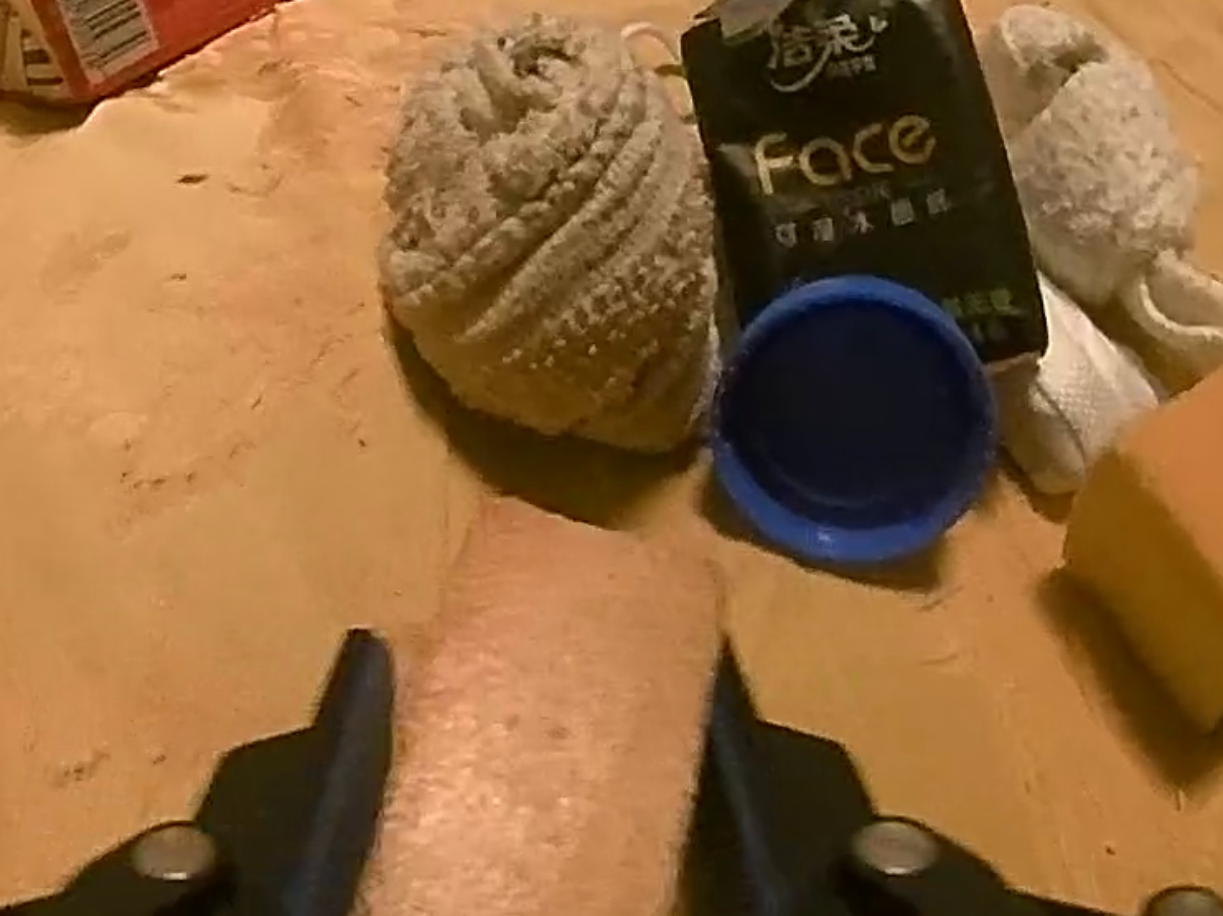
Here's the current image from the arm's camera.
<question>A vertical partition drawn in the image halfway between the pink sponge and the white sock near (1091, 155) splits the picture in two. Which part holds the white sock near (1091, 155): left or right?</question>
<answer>right</answer>
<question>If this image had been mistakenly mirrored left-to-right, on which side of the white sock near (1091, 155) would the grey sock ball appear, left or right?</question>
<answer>right</answer>
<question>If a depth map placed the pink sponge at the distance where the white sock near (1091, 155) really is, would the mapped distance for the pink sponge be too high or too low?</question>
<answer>too high</answer>
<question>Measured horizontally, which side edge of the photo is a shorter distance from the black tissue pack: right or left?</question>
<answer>right</answer>
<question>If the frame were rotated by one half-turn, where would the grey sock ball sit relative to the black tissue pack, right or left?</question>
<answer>right</answer>
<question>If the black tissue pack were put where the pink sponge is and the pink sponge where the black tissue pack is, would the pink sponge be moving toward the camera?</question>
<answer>no</answer>
